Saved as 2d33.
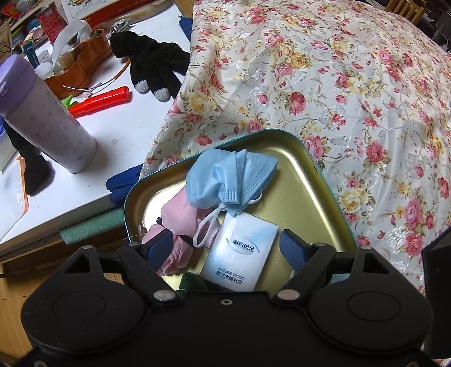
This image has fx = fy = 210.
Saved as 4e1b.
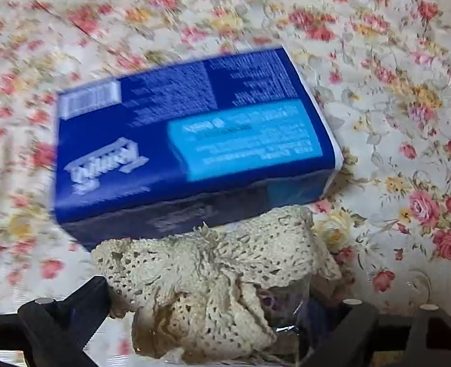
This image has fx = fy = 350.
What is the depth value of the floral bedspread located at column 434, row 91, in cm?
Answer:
27.4 cm.
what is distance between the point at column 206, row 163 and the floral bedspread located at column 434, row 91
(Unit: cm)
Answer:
23.6 cm.
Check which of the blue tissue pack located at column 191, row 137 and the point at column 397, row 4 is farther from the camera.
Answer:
The point at column 397, row 4.
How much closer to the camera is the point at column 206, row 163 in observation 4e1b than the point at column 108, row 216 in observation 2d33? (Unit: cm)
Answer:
9.5 cm.
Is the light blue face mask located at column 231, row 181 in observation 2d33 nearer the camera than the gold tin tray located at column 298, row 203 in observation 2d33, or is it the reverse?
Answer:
The light blue face mask.
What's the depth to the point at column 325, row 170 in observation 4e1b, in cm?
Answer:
18.0 cm.
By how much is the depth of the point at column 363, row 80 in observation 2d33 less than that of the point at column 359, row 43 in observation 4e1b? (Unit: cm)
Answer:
10.7 cm.
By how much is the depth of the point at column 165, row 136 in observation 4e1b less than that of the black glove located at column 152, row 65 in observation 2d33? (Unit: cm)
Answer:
9.7 cm.
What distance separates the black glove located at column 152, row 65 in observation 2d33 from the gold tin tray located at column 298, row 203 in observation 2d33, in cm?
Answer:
29.0 cm.
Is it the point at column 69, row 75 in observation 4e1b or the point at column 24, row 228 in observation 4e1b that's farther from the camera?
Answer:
The point at column 69, row 75 in observation 4e1b.
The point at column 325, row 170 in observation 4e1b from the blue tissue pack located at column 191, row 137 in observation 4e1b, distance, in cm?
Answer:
7.1 cm.
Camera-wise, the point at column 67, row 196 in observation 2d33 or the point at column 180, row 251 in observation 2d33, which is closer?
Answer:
The point at column 180, row 251 in observation 2d33.
